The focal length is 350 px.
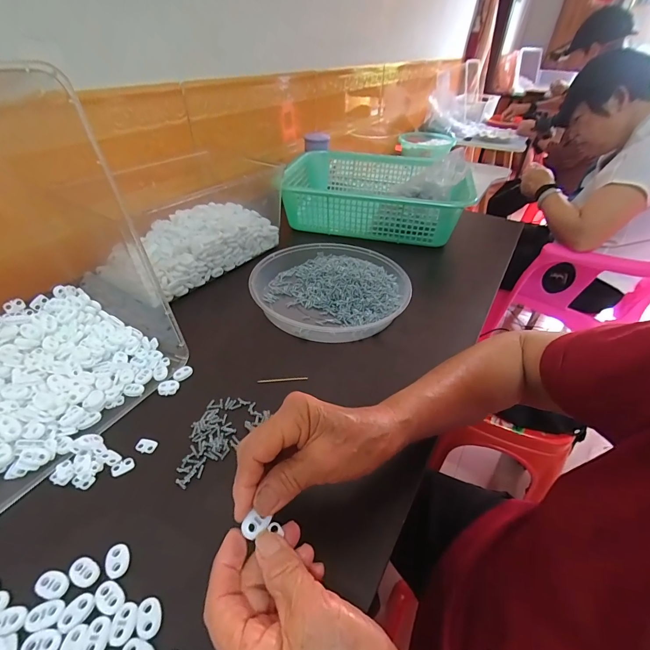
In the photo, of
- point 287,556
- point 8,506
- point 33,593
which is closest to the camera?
point 287,556

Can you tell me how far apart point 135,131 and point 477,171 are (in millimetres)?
1390

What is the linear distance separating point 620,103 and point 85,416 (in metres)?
1.416

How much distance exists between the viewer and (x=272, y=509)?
233mm

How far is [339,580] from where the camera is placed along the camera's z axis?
26.7cm

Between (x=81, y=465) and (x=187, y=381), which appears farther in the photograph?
(x=187, y=381)

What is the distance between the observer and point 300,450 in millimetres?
240

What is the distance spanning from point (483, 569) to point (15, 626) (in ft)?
1.133

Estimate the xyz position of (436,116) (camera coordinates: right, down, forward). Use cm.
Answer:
(54.4, -101.7, 170.0)

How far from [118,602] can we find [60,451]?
0.494ft

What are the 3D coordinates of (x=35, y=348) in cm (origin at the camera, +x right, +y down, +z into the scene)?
(-31.4, 2.5, 37.8)

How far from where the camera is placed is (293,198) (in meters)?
0.670

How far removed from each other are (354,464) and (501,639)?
0.169 m

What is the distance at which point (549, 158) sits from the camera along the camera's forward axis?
1.821 m

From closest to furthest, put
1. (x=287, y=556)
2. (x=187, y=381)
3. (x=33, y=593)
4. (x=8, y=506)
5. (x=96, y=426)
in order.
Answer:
(x=287, y=556) → (x=33, y=593) → (x=8, y=506) → (x=96, y=426) → (x=187, y=381)

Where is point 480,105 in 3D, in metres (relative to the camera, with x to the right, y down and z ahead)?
(0.952, -1.346, 2.135)

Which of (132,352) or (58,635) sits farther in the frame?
(132,352)

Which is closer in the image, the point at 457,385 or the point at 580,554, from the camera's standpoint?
the point at 580,554

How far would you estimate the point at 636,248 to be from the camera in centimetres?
100.1

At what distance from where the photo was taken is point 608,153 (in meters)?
1.068

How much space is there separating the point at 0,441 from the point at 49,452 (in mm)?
41

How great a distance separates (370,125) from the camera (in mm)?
1624

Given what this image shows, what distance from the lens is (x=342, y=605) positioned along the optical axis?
192mm
